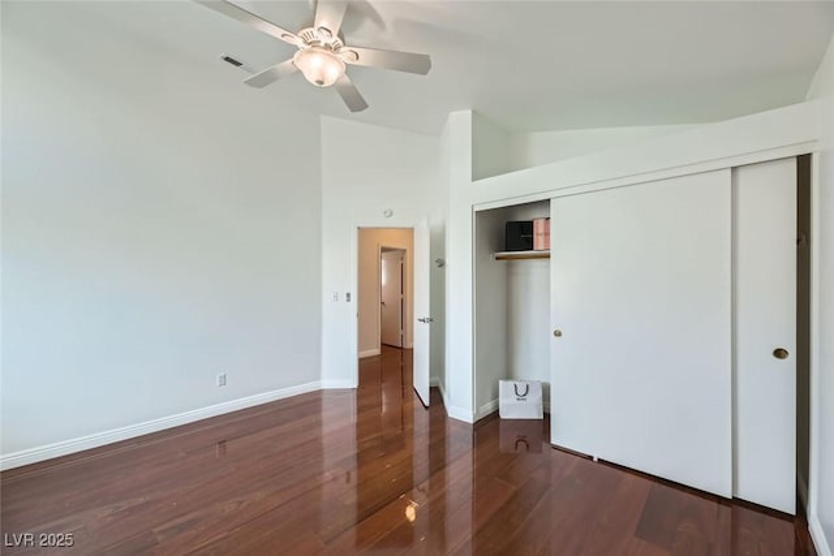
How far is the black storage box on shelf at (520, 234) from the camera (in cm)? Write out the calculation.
Edge pixels: (518, 220), (518, 251)
True size ≈ 27.5 cm
Size in the image = 251 − 220 = 31 px
Focal length ≈ 350 px
Depth = focal length × true size / size in the image = 350 × 27.5 / 31 = 310.5 cm
